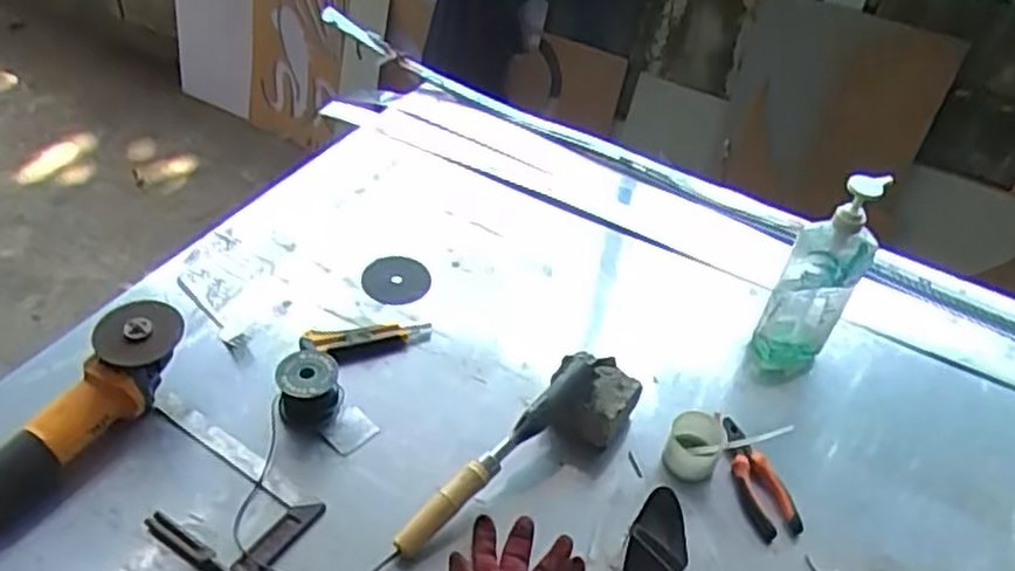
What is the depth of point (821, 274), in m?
1.002
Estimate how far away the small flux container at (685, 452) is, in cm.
97.2
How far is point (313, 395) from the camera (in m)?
0.920
